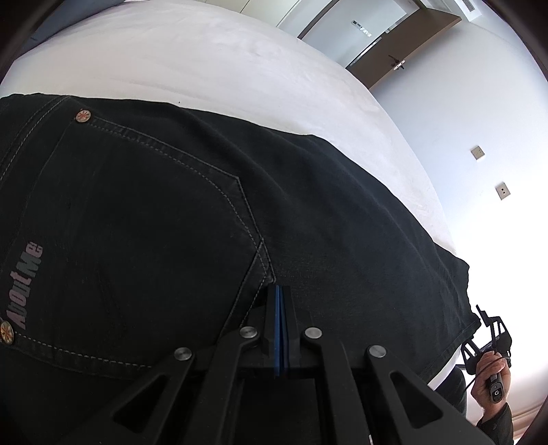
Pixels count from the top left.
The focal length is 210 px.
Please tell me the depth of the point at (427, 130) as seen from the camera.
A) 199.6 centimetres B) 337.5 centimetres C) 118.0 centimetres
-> C
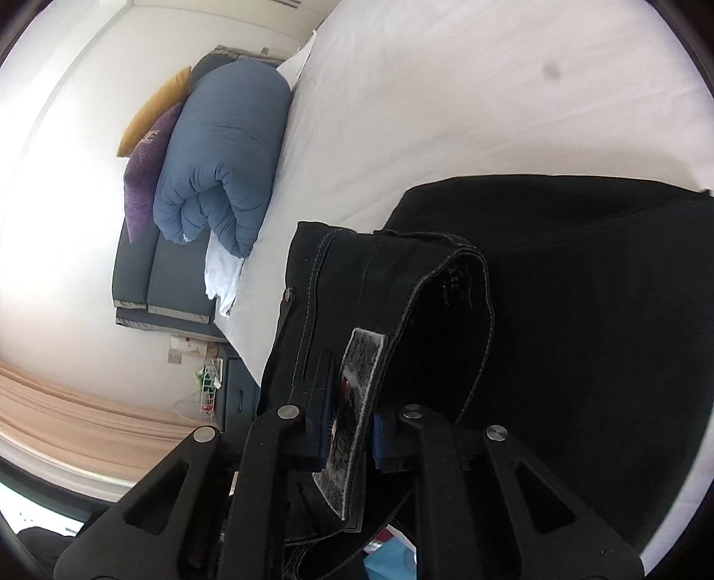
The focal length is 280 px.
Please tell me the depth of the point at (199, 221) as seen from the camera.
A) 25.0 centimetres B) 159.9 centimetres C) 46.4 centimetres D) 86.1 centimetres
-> D
